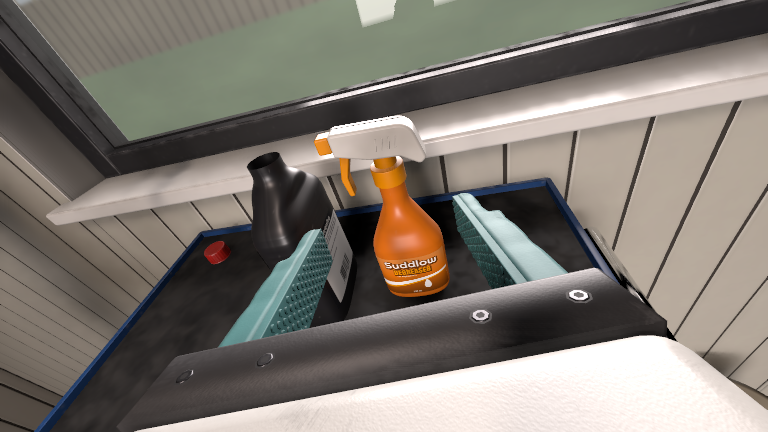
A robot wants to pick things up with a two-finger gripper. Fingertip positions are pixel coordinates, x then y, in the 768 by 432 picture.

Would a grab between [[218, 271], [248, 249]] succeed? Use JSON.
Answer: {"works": false, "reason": "misses"}

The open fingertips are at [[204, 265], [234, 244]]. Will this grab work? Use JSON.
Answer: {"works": true}

